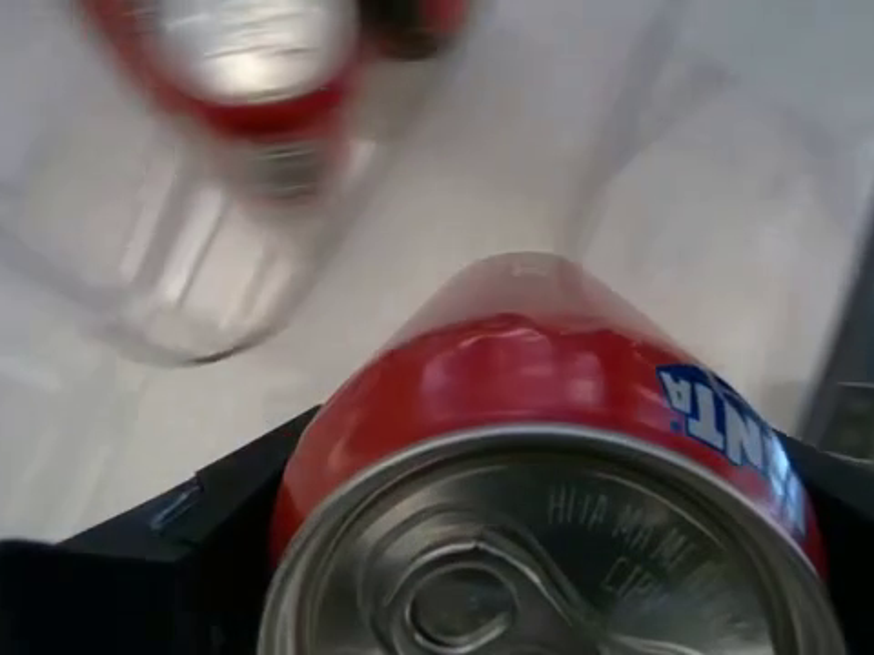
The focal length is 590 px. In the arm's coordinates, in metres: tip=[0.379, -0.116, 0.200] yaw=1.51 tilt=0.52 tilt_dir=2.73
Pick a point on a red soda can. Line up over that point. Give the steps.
Red soda can: at (556, 453)
Spot straight below the gripper: (496, 436)
Offset right in the image ≈ -0.007 m, ignoring height (the point only appears right of the landing spot because of the viewpoint)
Offset up in the image ≈ 0.001 m
Image right, in the arm's axes = (cos(yaw), sin(yaw)) = (cos(1.51), sin(1.51)) = (0.061, 0.998)
Image up, in the arm's axes = (-sin(yaw), cos(yaw)) = (-0.998, 0.061)
Move = offset right × image right + offset up × image up = -0.007 × (0.061, 0.998) + 0.001 × (-0.998, 0.061) = (-0.001, -0.007) m
Goal = tip + move = (0.379, -0.116) + (-0.001, -0.007) = (0.378, -0.123) m
Distance to move = √((-0.001)² + (-0.007)²) = 0.007 m
Lined up already (within 0.02 m)? 0.007 < 0.02, so yes
